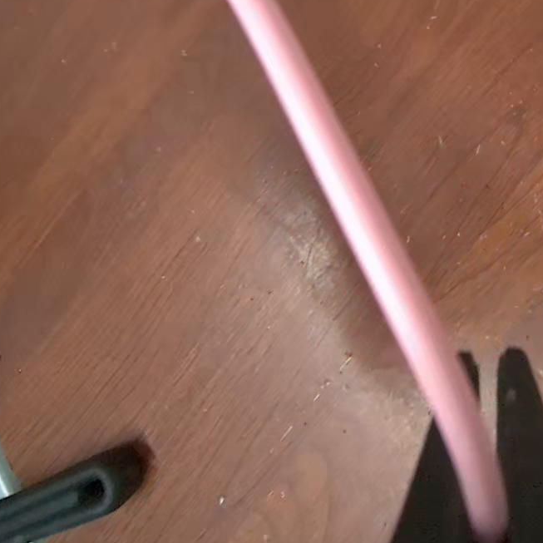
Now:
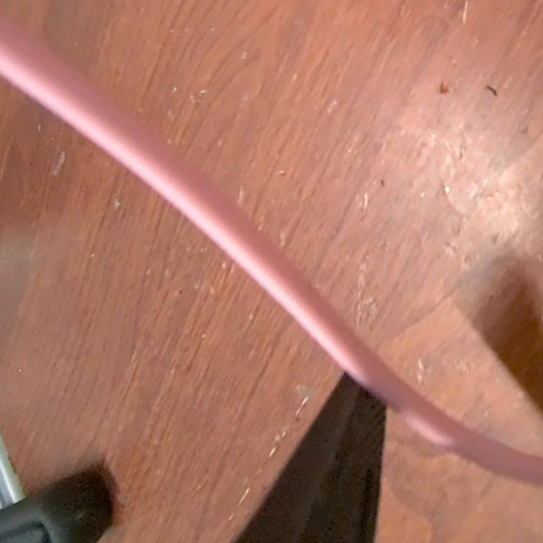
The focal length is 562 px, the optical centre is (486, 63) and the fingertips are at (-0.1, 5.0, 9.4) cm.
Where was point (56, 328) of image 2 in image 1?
[104, 336]
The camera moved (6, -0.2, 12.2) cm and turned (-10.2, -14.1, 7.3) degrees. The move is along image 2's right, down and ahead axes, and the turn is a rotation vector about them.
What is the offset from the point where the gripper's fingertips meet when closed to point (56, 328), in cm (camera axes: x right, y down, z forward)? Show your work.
In image 1: (104, 336)
Lens distortion: small
With the camera's turn undone = (104, 336) rotated by (10.2, 14.1, -7.3) degrees = (322, 228)
Disparity in x = 322 - 56 = 266 px
Pixels from centre = 322 - 486 = -164 px
Depth = (focal length * move right - pixels from centre * move ahead) / disparity = (562 * 6 - (-164) * 12.2) / 266 = (3372 - (-2000.8)) / 266 = 5372.8 / 266 = 20.2 cm
Right of the camera ~ -15.5 cm
Down from the camera ~ 9.0 cm
From the fingertips = (right, down, depth) - fingertips = (-15.5, 9.0, 20.2) - (-0.1, 5.0, 9.4) = (-15.4, 4.0, 10.8) cm
Between the fingers? no
